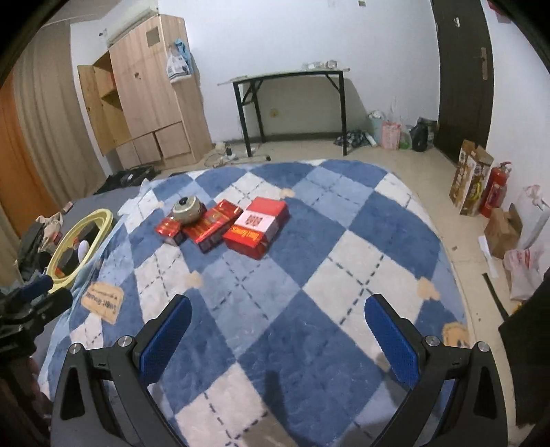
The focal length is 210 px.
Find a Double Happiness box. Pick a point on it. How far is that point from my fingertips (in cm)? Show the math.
Where the fingertips would meet: pixel (280, 293), depth: about 12.9 cm
Double Happiness box: pixel (251, 235), depth: about 26.9 cm
Ahead = object depth - fingertip depth = 26.9 - 12.9 = 14.0 cm
Right of the fingertips: about -3.6 cm
Down from the fingertips: about -3.6 cm
Total distance = sqrt(ahead^2 + right^2 + down^2) = sqrt(14.0^2 + (-3.6)^2 + (-3.6)^2) = 14.9 cm
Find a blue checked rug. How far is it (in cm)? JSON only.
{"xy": [277, 360], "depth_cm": 17.7}
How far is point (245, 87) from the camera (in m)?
1.587
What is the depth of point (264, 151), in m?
1.784
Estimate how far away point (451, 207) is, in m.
0.941
